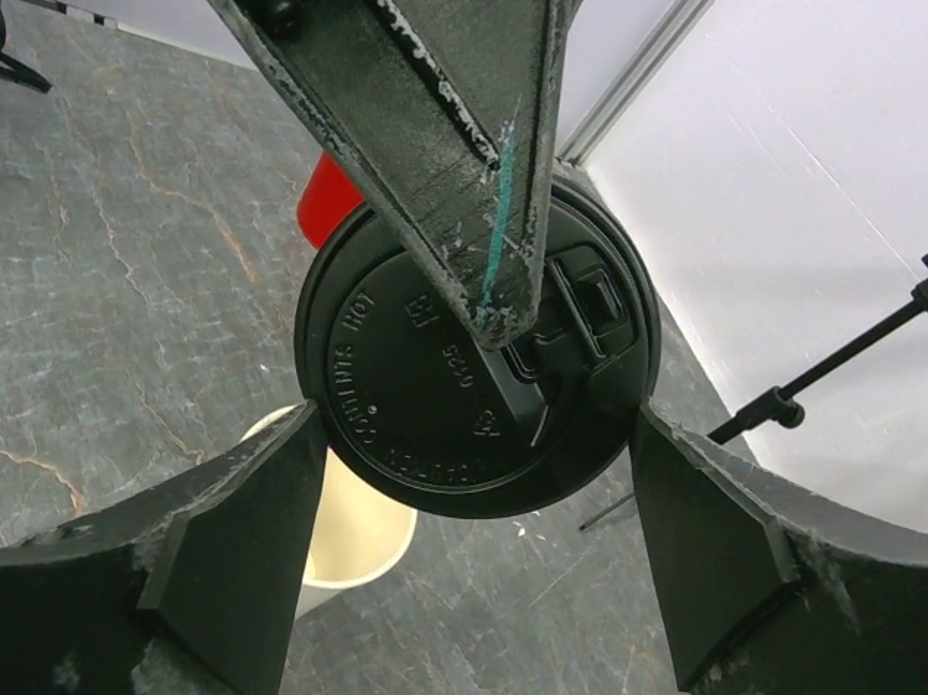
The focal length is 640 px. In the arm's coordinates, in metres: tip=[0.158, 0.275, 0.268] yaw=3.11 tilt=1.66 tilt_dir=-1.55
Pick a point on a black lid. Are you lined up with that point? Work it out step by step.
Black lid: at (475, 430)
Where the gripper would land if lowered vertically: (476, 416)
Error right in the picture ≈ -0.003 m
Error up in the picture ≈ -0.007 m
Picture right, in the arm's axes = (cos(yaw), sin(yaw)) = (cos(3.11), sin(3.11)) = (-1.000, 0.032)
Picture up, in the arm's axes = (-sin(yaw), cos(yaw)) = (-0.032, -1.000)
Move = error right × picture right + error up × picture up = -0.003 × (-1.000, 0.032) + (-0.007) × (-0.032, -1.000) = (0.003, 0.007) m
Goal = tip + move = (0.158, 0.275) + (0.003, 0.007) = (0.161, 0.282) m
Distance to move = √(0.003² + 0.007²) = 0.008 m
Lined up (within 0.02 m)? 0.008 < 0.02, so yes
